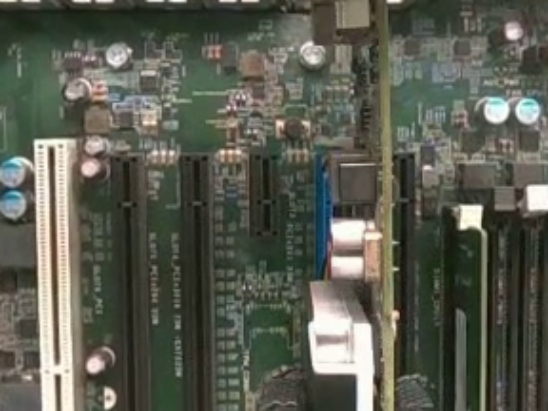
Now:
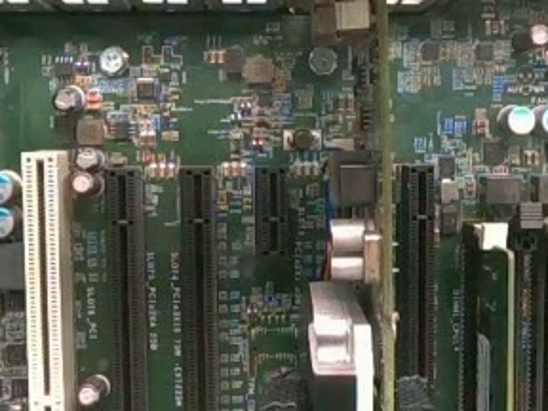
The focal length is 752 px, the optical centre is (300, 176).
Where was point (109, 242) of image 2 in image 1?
[114, 224]
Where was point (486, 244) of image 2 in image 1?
[462, 225]
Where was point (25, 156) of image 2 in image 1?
[37, 144]
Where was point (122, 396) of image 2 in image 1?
[126, 367]
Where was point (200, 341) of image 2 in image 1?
[199, 316]
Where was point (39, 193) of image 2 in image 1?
[49, 177]
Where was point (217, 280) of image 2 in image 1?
[214, 259]
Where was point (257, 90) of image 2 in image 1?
[251, 83]
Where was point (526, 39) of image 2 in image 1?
[501, 35]
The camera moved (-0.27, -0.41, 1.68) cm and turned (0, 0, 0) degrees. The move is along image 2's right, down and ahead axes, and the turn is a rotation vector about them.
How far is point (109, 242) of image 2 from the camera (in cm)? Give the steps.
Same point in image 1: (114, 224)
Lens distortion: small
Without the rotation = (114, 224) rotated by (0, 0, 0) degrees = (114, 224)
Shift in y = 224 − 242 = -18 px
Pixels from centre = 224 − 176 = 48 px
Depth = (focal length × move down − pixels from centre × move ahead) / shift = (752 × (-0.41) − 48 × 1.68) / (-18) = (-308.32 − 80.64) / (-18) = -388.96 / (-18) = 21.6 cm
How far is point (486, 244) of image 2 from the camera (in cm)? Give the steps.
Same point in image 1: (462, 225)
Lens distortion: small
Without the rotation = (462, 225) rotated by (0, 0, 0) degrees = (462, 225)
Shift in x = 462 − 486 = -24 px
Pixels from centre = 462 − 300 = 162 px
Depth = (focal length × move right − pixels from centre × move ahead) / shift = (752 × (-0.27) − 162 × 1.68) / (-24) = (-203.04 − 272.16) / (-24) = -475.2 / (-24) = 19.8 cm
